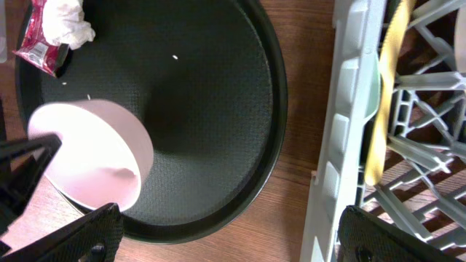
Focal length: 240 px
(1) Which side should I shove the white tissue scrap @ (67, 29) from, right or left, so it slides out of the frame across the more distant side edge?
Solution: Left
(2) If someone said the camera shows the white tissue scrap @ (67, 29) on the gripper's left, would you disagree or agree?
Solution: Agree
